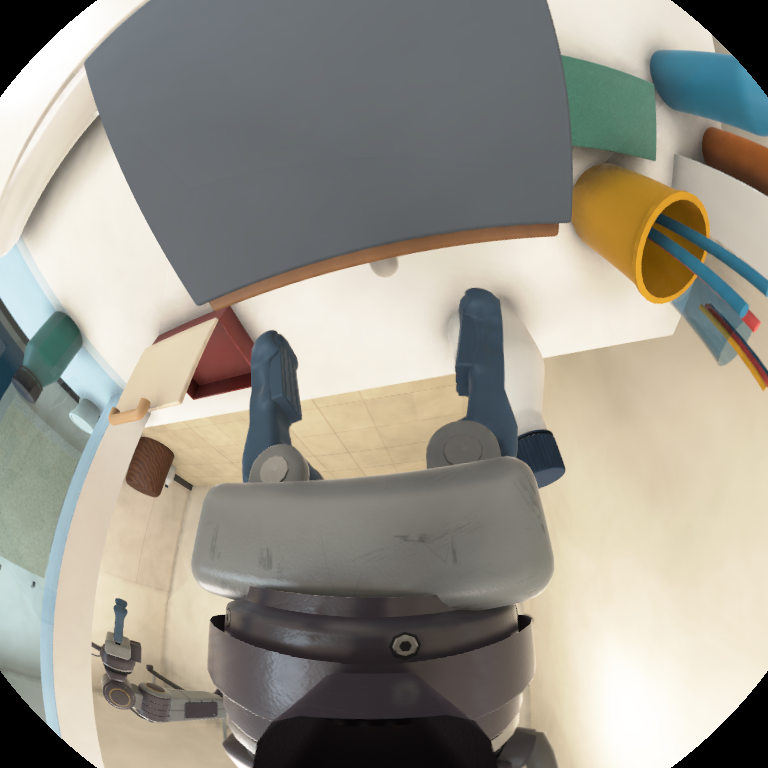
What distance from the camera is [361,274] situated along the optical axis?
0.834 feet

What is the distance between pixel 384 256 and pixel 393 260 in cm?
4.0

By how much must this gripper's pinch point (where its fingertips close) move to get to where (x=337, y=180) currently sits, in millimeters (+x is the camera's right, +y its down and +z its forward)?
(-8, -32, -55)

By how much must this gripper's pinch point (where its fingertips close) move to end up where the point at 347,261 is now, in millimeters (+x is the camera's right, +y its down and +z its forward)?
(-7, -17, -31)

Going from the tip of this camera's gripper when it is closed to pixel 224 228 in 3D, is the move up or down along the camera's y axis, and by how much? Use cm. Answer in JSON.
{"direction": "up", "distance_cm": 2.5}

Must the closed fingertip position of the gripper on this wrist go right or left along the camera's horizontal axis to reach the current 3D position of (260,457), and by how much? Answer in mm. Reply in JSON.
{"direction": "left", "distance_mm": 31}

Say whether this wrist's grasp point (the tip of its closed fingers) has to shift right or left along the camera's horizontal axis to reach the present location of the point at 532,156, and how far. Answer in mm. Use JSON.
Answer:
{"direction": "right", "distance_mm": 48}

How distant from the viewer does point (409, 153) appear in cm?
6.0

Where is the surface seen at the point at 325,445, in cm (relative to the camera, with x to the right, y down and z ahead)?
(-44.7, 46.9, 214.3)

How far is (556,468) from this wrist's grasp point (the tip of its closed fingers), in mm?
154

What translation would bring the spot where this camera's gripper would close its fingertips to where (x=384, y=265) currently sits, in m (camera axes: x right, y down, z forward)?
(0.005, -0.030, 0.005)

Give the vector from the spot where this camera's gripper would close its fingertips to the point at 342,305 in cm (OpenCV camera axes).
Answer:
(-3.6, -5.4, 15.9)

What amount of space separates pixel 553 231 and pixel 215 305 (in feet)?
0.425

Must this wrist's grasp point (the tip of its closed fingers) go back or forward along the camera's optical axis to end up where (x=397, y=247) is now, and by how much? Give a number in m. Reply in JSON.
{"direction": "back", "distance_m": 0.034}

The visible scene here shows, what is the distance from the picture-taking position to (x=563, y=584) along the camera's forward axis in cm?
90.0

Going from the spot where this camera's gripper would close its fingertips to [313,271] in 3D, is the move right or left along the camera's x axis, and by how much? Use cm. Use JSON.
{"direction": "left", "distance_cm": 1.9}

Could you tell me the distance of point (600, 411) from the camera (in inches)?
26.33

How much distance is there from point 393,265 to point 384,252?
0.042 meters

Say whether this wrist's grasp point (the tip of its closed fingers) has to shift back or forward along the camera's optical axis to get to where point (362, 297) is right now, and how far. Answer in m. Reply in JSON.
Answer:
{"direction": "forward", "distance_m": 0.152}

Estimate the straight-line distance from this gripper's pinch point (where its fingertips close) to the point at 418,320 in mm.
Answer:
184
